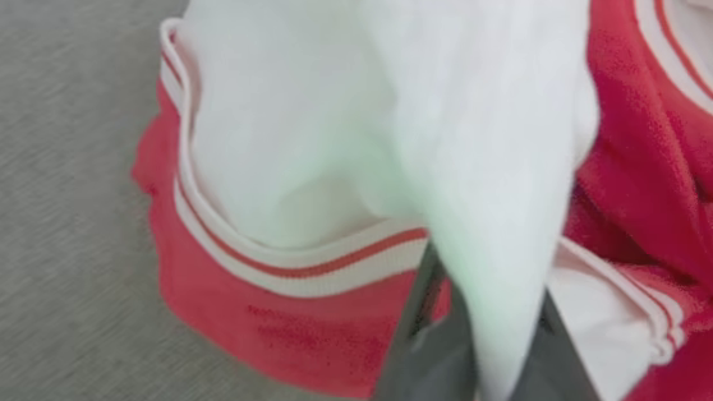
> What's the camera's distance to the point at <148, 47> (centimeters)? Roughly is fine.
25cm
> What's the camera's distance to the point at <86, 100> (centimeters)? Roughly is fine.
24cm
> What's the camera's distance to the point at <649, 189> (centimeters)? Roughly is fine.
16cm
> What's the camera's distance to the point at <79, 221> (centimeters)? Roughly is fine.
23cm
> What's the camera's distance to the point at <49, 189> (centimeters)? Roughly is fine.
23cm
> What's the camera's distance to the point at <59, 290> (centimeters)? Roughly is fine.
22cm
